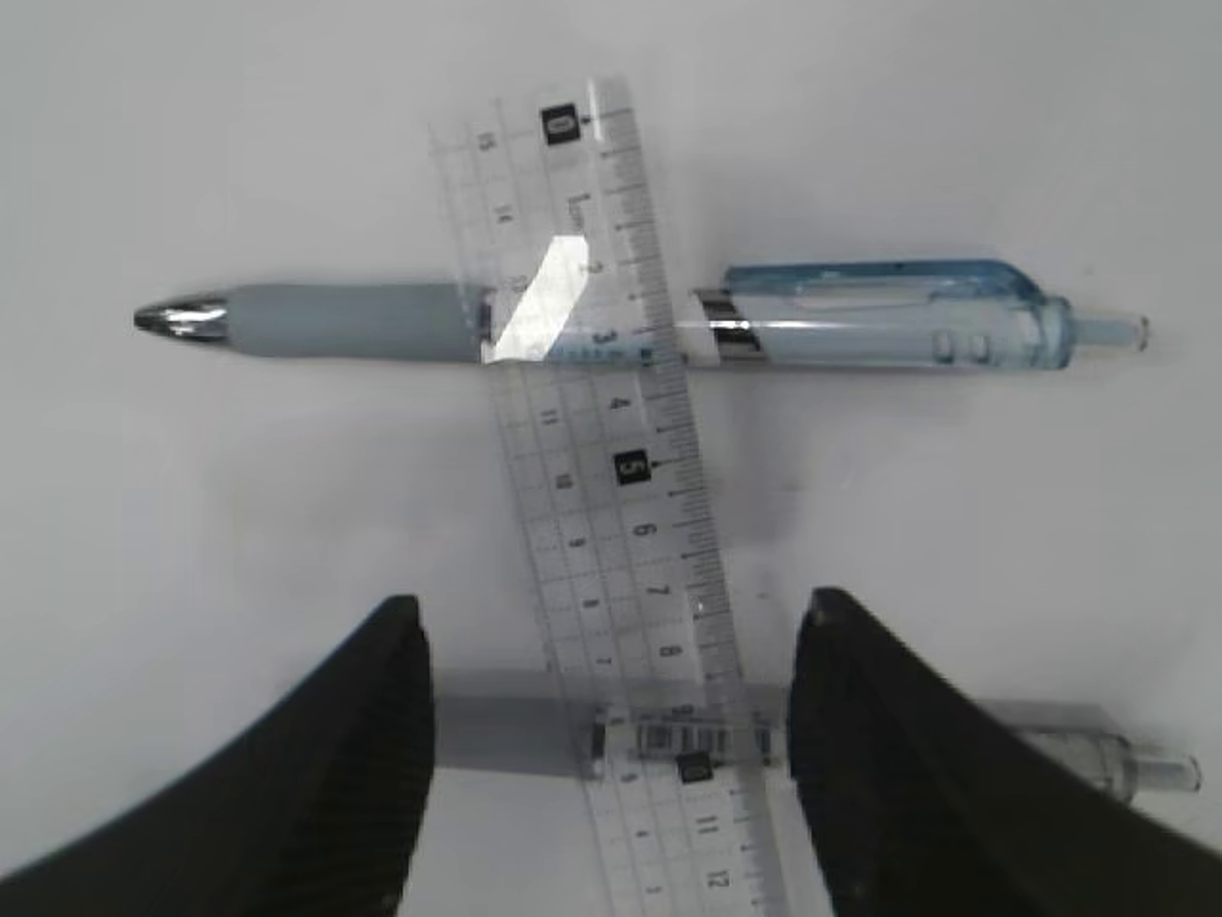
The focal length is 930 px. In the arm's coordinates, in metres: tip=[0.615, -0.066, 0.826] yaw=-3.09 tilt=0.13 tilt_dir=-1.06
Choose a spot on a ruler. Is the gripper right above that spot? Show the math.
Ruler: at (621, 495)
Going straight down, the gripper lands at: (613, 528)
Offset right in the image ≈ 0.001 m
Offset up in the image ≈ 0.005 m
Image right, in the arm's axes = (cos(yaw), sin(yaw)) = (cos(-3.09), sin(-3.09)) = (-0.999, -0.052)
Image up, in the arm's axes = (-sin(yaw), cos(yaw)) = (0.052, -0.999)
Move = offset right × image right + offset up × image up = 0.001 × (-0.999, -0.052) + 0.005 × (0.052, -0.999) = (-0.001, -0.005) m
Target = tip + move = (0.615, -0.066) + (-0.001, -0.005) = (0.614, -0.071) m
Distance to move = √((-0.001)² + (-0.005)²) = 0.005 m
Lined up (within 0.02 m)? 0.005 < 0.02, so yes
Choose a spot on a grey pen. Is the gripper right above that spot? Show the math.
Grey pen: at (552, 736)
Going straight down, the gripper lands at: (613, 528)
Offset right in the image ≈ -0.009 m
Offset up in the image ≈ -0.035 m
Image right, in the arm's axes = (cos(yaw), sin(yaw)) = (cos(-3.09), sin(-3.09)) = (-0.999, -0.052)
Image up, in the arm's axes = (-sin(yaw), cos(yaw)) = (0.052, -0.999)
Move = offset right × image right + offset up × image up = -0.009 × (-0.999, -0.052) + (-0.035) × (0.052, -0.999) = (0.007, 0.035) m
Target = tip + move = (0.615, -0.066) + (0.007, 0.035) = (0.622, -0.031) m
Distance to move = √(0.007² + 0.035²) = 0.036 m
Lined up (within 0.02 m)? 0.036 ≥ 0.02, so no
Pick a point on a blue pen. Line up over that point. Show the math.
Blue pen: at (411, 323)
Going straight down, the gripper lands at: (613, 528)
Offset right in the image ≈ -0.030 m
Offset up in the image ≈ 0.033 m
Image right, in the arm's axes = (cos(yaw), sin(yaw)) = (cos(-3.09), sin(-3.09)) = (-0.999, -0.052)
Image up, in the arm's axes = (-sin(yaw), cos(yaw)) = (0.052, -0.999)
Move = offset right × image right + offset up × image up = -0.030 × (-0.999, -0.052) + 0.033 × (0.052, -0.999) = (0.032, -0.031) m
Target = tip + move = (0.615, -0.066) + (0.032, -0.031) = (0.647, -0.097) m
Distance to move = √(0.032² + (-0.031)²) = 0.045 m
Already lined up (within 0.02 m)? 0.045 ≥ 0.02, so no
